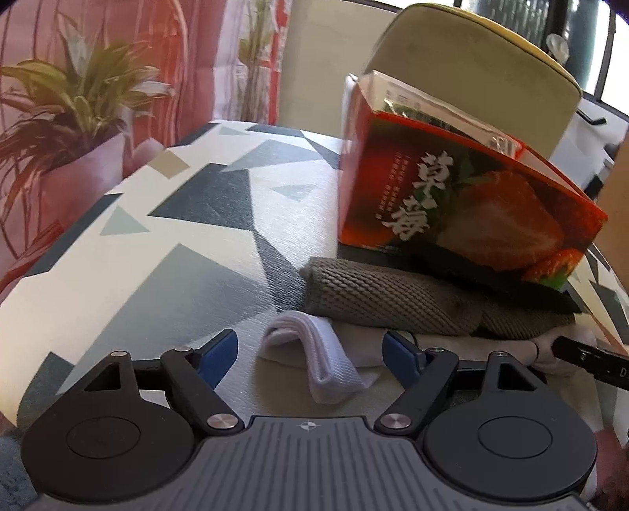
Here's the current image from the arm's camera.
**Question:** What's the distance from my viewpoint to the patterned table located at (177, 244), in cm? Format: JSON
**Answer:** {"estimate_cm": 24.3}

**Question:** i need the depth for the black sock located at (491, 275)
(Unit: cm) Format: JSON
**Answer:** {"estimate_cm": 22.3}

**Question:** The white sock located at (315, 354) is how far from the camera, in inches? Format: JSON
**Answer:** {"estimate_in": 5.6}

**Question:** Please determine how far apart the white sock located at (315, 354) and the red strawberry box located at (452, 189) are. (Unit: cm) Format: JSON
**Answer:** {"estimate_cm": 18.0}

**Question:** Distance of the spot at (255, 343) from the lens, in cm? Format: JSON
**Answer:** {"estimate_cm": 18.7}

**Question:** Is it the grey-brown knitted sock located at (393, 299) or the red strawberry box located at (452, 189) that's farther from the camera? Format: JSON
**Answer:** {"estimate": "red strawberry box"}

